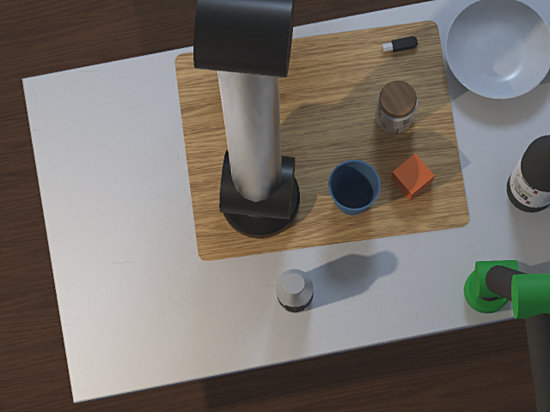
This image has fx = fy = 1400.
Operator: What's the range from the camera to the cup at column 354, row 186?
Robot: The camera is 217 cm from the cup at column 354, row 186.
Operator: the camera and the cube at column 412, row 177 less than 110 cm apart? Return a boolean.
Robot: false
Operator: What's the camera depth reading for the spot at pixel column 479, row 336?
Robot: Maybe 273 cm.
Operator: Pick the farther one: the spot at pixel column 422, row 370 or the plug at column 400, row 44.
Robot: The spot at pixel column 422, row 370 is further.
